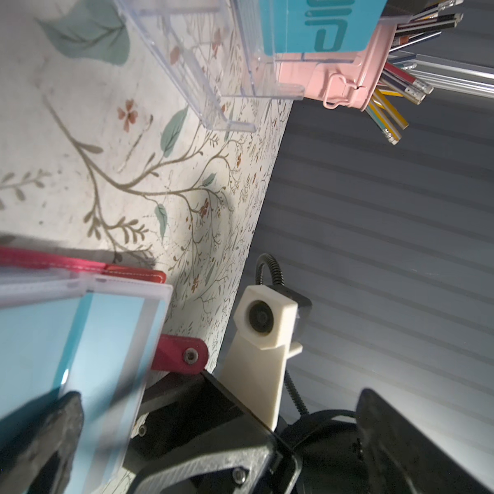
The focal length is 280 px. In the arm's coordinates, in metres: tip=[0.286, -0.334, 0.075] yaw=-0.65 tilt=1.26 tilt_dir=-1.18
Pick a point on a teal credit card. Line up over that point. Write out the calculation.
Teal credit card: pixel (309, 26)
Where the gripper would land: (98, 356)
Gap right in the image ≈ 0.158 m
Gap up in the image ≈ 0.052 m
Image right, in the arm's axes = (cos(yaw), sin(yaw)) = (cos(-0.65), sin(-0.65)) = (0.796, -0.605)
Image up, in the arm's axes = (-sin(yaw), cos(yaw)) = (0.605, 0.796)
Move = gap right × image right + gap up × image up = 0.158 × (0.796, -0.605) + 0.052 × (0.605, 0.796) = (0.157, -0.054) m
Target = tip + move = (0.286, -0.334) + (0.157, -0.054) = (0.443, -0.388) m
Distance to move = √(0.157² + (-0.054)²) = 0.166 m
Lined up already (within 0.02 m)? 0.166 ≥ 0.02, so no
